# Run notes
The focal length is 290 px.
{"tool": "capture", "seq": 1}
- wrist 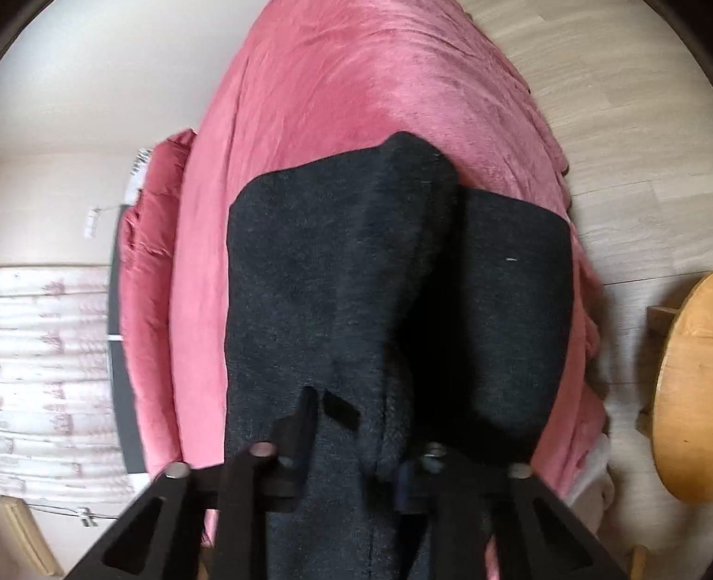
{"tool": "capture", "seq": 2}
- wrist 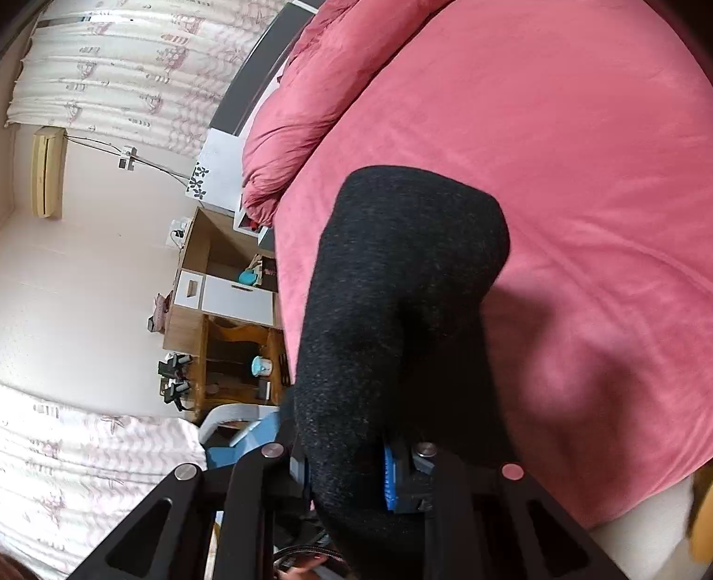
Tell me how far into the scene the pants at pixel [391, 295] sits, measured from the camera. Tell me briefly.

9.4 cm.

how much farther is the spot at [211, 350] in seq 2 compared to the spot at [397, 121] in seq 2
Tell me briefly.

Just about 113.2 cm.

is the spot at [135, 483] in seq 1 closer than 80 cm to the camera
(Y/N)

N.

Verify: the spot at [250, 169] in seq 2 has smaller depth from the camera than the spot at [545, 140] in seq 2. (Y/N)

N.

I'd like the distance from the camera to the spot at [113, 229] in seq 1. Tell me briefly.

Estimated at 146.0 cm.

